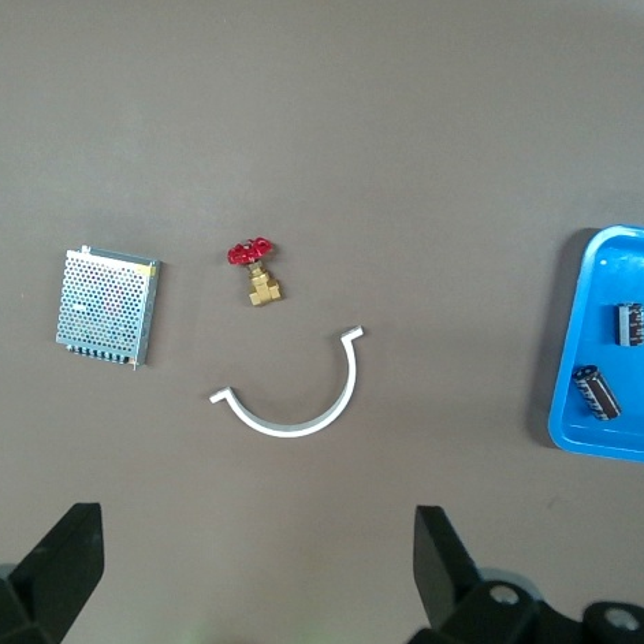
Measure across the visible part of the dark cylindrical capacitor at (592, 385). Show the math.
True size ≈ 6.5 cm
Edge pixels: (582, 367), (610, 417)
Size in pixels = √((610 − 582)² + (417 − 367)²) = 57 px
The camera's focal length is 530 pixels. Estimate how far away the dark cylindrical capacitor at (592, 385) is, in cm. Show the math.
Depth = focal length × true size / size in pixels = 530 × 6.5 / 57 = 60.4 cm
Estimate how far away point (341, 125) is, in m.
0.60
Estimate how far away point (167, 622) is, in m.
0.71
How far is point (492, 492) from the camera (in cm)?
66.2
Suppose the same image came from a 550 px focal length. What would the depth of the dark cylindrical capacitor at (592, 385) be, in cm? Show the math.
Depth = focal length × true size / size in pixels = 550 × 6.5 / 57 = 62.7 cm
